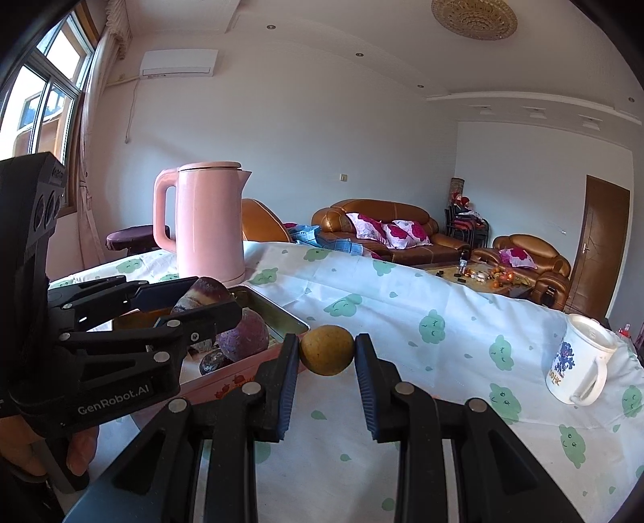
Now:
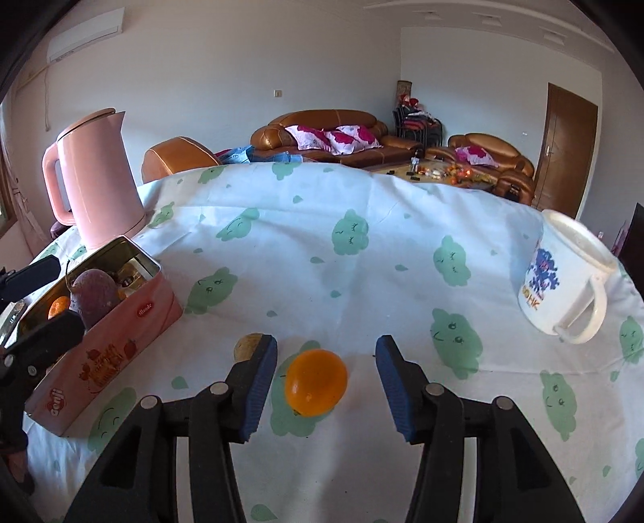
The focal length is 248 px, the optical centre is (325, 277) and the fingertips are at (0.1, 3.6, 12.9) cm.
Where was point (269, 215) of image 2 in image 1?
[370, 303]
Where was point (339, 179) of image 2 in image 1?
[426, 284]
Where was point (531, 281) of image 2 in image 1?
[556, 365]
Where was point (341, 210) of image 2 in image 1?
[426, 309]
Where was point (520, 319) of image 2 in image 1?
[546, 393]
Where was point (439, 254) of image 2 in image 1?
[493, 348]
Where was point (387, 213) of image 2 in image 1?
[459, 315]
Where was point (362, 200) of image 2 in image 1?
[442, 303]
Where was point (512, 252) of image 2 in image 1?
[544, 347]
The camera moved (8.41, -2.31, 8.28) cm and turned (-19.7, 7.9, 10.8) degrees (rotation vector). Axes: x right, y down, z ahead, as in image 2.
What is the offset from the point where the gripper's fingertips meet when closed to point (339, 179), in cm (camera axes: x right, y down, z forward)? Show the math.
In image 1: (426, 284)
Lens distortion: too large to triangulate
Estimated depth ≈ 30.2 cm
Right of the camera ≈ 1.9 cm
Down from the camera ≈ -12.7 cm
From the fingertips = (right, down, depth) − fingertips = (1.9, -12.7, 30.2) − (0.1, 3.6, 12.9) = (1.8, -16.3, 17.3) cm
Would closing now pinch that exact spot? no
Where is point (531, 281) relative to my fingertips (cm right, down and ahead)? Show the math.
In image 1: (556, 365)
Lens distortion: too large to triangulate
Estimated depth ≈ 17.6 cm
Right of the camera ≈ 19.8 cm
Down from the camera ≈ 0.4 cm
From the fingertips = (right, down, depth) − fingertips = (19.8, 0.4, 17.6) − (0.1, 3.6, 12.9) = (19.7, -3.2, 4.7) cm
Would closing now pinch that exact spot? no
